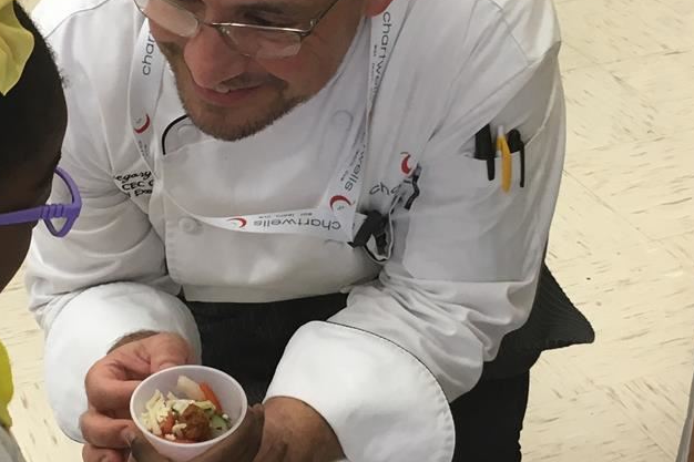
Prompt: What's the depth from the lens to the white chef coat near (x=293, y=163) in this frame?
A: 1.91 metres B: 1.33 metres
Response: B

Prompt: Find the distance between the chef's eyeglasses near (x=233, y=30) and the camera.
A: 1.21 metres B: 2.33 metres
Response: A

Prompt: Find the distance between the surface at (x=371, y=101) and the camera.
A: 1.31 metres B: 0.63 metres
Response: A

